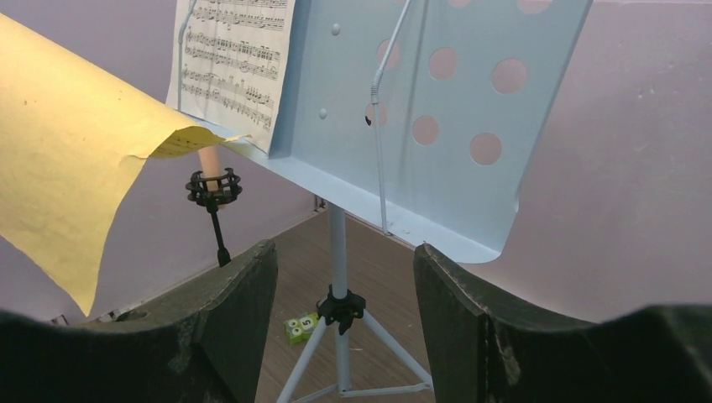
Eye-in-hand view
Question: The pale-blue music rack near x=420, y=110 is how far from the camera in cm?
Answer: Somewhere near 24.1 cm.

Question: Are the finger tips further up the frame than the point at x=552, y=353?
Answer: Yes.

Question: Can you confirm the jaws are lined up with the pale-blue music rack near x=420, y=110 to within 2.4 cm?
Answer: no

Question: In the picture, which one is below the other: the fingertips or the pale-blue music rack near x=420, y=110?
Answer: In the picture, the fingertips are below the pale-blue music rack near x=420, y=110.

